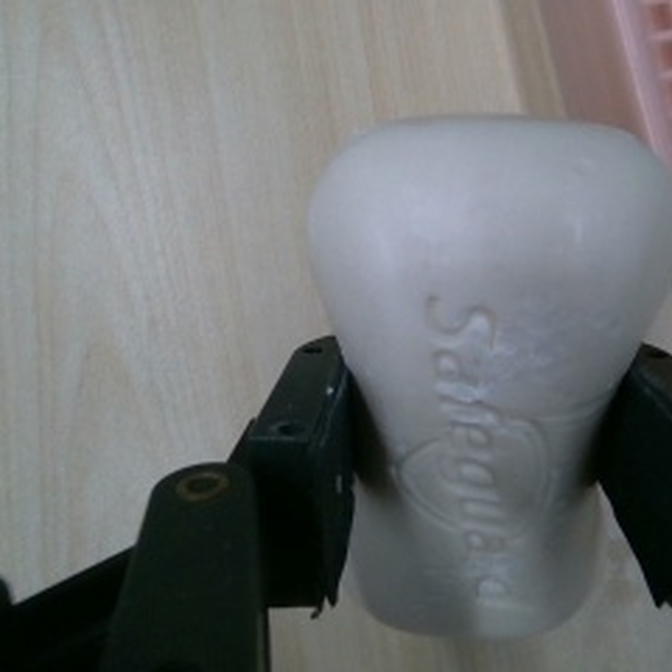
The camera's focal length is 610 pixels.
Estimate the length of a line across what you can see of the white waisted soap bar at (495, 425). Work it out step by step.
Real size ~ 7.3 cm
Edges: (495, 119), (495, 637)
Size in the image = 637 - 119 = 518 px
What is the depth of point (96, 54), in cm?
15.4
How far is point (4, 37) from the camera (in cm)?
15.3
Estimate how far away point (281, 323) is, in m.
0.15
